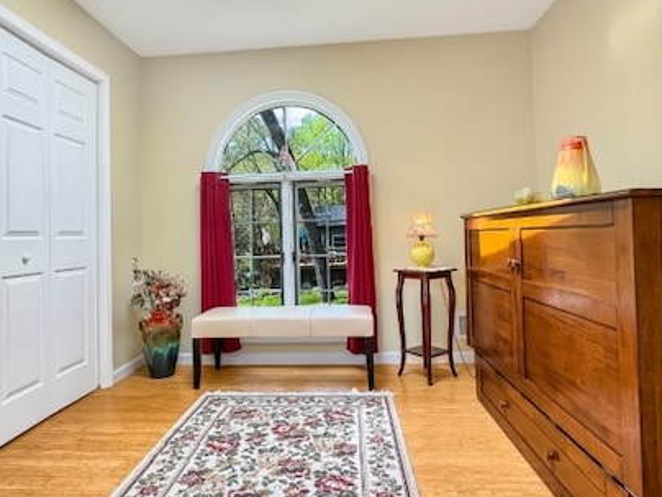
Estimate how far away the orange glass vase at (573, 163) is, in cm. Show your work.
Endpoints: (575, 135), (575, 197)
Real size ≈ 24.7 cm
Size in the image = 197 - 135 = 62 px
Focal length ≈ 470 px
Distance = focal length × real size / size in the image = 470 × 24.7 / 62 = 187.2 cm
